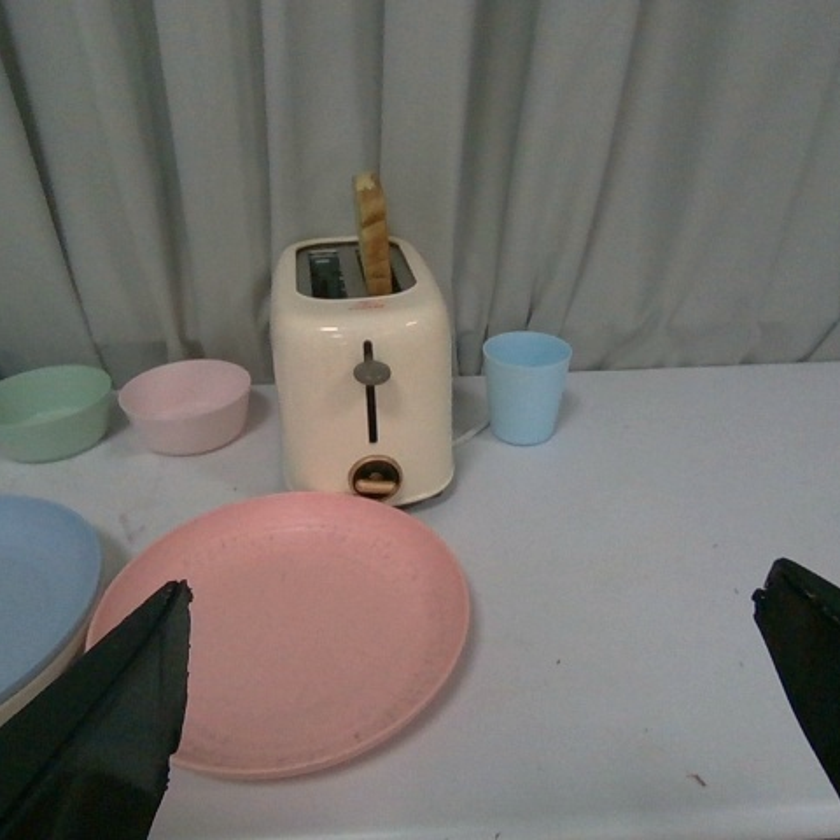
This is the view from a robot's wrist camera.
Q: To get the tool pointing straight at the pink plate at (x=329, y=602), which way do I go and by how much? No need to be exact.
A: 0.05 metres left; 0.26 metres down
Q: Estimate how much forward motion is left before the fingertips draw level with the pink plate. No need to be exact.
A: about 0.27 metres
